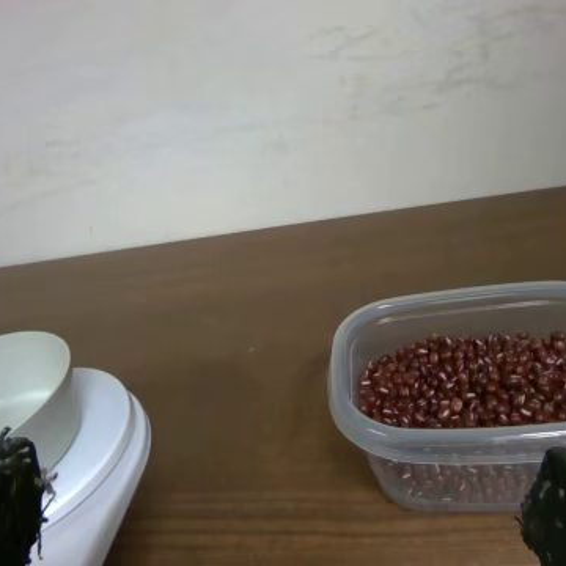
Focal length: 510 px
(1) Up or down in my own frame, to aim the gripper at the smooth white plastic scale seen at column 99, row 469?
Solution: Down.
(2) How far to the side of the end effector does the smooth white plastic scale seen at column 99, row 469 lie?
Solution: 10.9 centimetres to the left.
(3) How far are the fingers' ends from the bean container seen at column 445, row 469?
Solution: 15.9 centimetres.
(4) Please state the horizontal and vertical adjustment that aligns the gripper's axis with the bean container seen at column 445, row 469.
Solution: 6.8 centimetres to the right, 10.0 centimetres down.
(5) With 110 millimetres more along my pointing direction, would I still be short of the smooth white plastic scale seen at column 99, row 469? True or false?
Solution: True.
